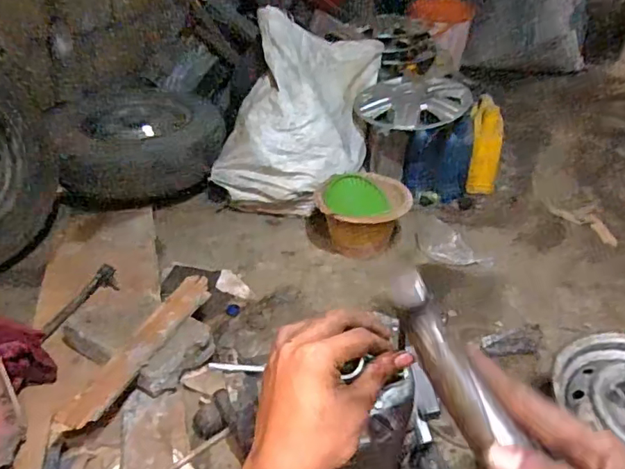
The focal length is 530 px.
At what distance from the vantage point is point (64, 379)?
3.359ft

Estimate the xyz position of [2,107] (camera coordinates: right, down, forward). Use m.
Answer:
(-0.801, -0.329, 1.344)

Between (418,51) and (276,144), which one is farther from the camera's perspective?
(418,51)

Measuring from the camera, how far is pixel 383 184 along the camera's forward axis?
145.7cm

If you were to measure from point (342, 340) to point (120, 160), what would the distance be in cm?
135.5

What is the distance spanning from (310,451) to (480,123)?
1.441 metres

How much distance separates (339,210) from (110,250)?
0.633m

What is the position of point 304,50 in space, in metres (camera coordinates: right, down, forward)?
(-0.024, -0.550, 1.560)

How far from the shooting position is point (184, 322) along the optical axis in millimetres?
1055

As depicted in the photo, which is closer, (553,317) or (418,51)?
(553,317)

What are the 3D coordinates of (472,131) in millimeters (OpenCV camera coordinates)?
(486, -313, 1605)

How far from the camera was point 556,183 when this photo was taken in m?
1.884

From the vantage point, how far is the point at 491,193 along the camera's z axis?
1710 mm

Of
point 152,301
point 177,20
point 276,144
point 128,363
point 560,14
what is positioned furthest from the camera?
point 560,14

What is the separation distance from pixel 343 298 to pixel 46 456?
673 mm

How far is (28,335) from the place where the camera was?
1009mm

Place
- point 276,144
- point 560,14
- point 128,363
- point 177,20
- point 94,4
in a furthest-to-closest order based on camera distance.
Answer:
point 560,14 → point 177,20 → point 94,4 → point 276,144 → point 128,363

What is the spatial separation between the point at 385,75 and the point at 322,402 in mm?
1627

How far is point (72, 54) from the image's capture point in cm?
157.8

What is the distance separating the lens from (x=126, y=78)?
5.604 ft

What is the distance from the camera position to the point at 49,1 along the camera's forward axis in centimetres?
151.7

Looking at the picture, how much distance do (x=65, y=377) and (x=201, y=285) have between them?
1.035ft

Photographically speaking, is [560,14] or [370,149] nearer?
[370,149]
